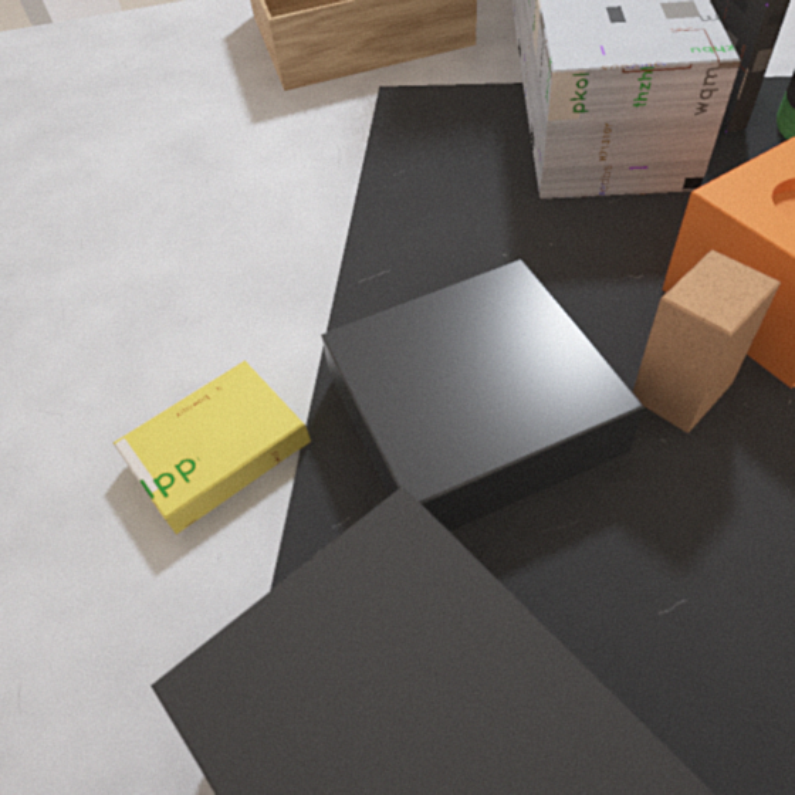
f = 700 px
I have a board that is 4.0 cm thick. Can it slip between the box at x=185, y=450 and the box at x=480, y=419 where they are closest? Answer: no
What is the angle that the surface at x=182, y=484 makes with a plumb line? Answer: around 90 deg
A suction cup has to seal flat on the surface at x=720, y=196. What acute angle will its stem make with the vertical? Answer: around 0 deg
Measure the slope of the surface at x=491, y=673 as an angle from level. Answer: around 0 deg
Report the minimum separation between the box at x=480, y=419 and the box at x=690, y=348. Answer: around 1.5 cm
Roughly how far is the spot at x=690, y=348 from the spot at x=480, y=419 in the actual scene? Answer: around 7.5 cm
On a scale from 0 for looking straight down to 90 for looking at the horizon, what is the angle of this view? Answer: around 37 deg
